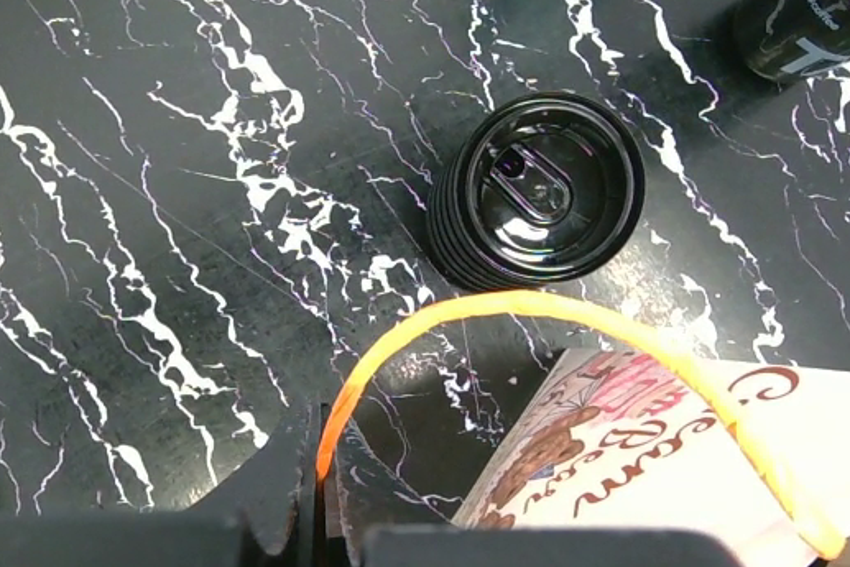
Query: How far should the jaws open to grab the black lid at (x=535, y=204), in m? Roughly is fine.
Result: 0.10
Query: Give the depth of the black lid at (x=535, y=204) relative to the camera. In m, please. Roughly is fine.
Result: 0.32
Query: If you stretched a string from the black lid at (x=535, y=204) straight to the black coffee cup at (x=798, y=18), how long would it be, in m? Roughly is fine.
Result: 0.18
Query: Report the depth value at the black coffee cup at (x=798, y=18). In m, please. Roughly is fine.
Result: 0.33
